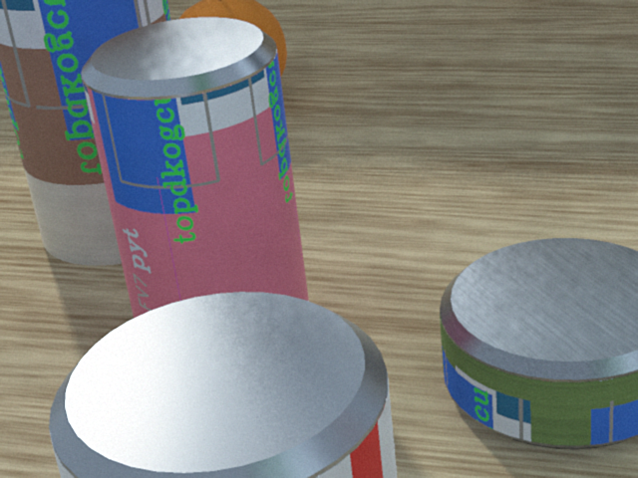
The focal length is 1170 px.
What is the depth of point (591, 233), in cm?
49.7
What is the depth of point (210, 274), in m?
0.397
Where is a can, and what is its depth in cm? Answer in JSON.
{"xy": [196, 160], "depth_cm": 37.6}
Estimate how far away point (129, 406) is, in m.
0.219
